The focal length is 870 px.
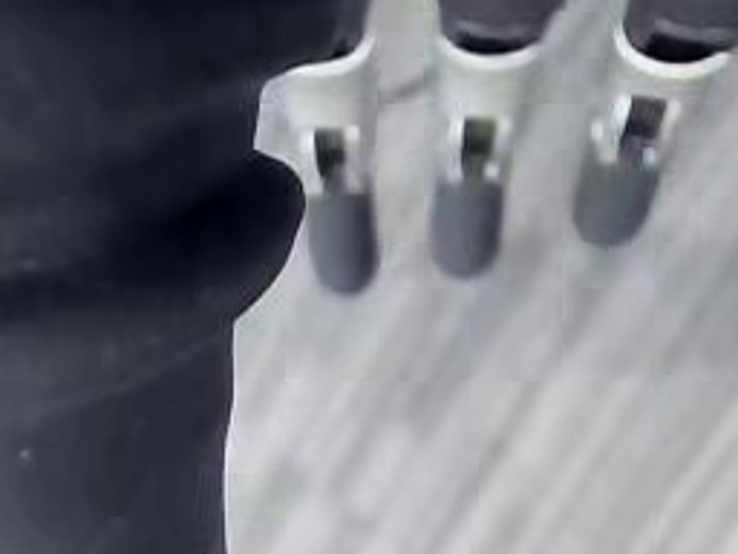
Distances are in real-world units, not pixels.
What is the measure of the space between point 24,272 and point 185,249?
10mm

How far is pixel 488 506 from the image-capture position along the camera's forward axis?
1.997 ft

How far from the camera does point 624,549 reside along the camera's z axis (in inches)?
21.94

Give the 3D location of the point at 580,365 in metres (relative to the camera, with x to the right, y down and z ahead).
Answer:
(0.148, 0.061, 0.589)

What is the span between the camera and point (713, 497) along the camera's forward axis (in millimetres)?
534

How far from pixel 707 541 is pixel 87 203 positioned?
1.839 feet

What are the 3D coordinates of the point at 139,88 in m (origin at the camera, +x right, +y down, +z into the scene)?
(-0.013, -0.011, 0.053)

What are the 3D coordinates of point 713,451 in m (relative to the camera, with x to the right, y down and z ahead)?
(0.224, 0.113, 0.538)

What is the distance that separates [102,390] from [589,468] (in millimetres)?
560

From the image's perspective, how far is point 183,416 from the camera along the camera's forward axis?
0.06 m

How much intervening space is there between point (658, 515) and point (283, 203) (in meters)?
0.54

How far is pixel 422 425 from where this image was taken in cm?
64.2

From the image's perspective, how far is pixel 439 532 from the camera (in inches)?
24.57

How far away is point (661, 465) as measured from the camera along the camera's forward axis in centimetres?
55.3

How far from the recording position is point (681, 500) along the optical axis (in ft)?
1.78

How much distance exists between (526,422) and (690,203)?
0.19 metres

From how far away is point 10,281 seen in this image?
5.4cm
